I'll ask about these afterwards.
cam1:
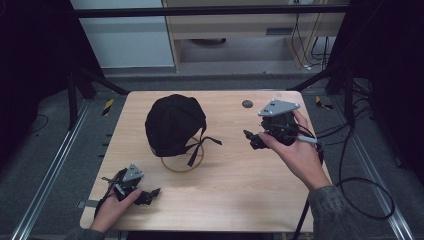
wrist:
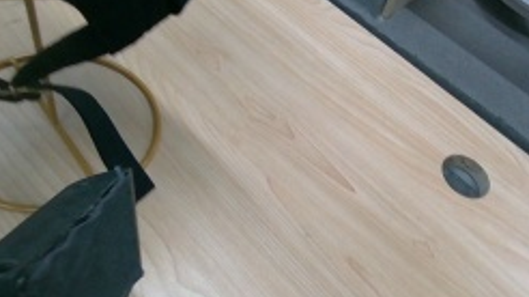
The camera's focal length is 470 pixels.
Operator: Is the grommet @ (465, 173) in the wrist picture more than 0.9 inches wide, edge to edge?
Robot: Yes
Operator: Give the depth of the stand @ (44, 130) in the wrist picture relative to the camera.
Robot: Approx. 14.2 inches
